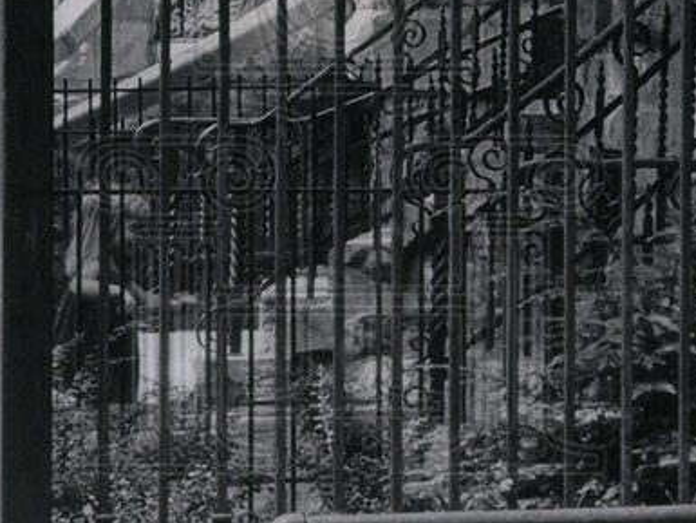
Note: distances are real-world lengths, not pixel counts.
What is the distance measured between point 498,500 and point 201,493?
34.3 inches

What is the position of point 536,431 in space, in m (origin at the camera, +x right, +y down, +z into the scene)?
(0.54, 0.48, 7.08)

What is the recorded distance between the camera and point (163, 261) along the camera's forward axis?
235 inches

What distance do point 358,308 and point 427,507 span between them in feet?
9.59

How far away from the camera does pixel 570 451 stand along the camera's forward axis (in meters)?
5.90

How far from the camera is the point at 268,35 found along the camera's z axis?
14894 millimetres

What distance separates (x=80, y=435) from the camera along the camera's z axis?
8.21 metres

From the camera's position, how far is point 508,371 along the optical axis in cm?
615

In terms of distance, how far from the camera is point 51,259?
5840 millimetres

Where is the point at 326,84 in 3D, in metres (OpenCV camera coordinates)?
(-0.09, -0.71, 9.88)

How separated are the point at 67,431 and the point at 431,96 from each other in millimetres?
1681

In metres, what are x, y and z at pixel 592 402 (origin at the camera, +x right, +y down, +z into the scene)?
(0.71, 0.41, 7.24)

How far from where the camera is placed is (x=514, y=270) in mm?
6212

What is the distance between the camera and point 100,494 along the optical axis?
598 centimetres

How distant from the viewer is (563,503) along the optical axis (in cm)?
656
